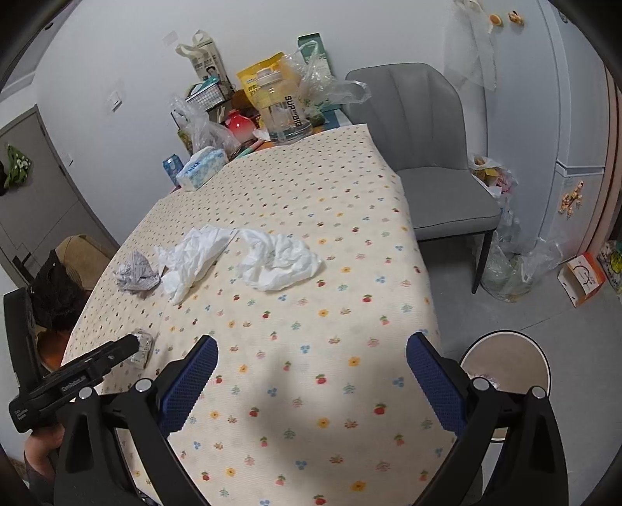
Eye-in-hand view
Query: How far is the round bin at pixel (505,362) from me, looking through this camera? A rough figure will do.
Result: 41 cm
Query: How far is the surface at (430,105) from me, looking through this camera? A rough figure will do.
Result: 70 cm
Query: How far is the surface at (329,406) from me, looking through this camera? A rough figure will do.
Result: 14 cm
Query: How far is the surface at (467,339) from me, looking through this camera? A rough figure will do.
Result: 77 cm
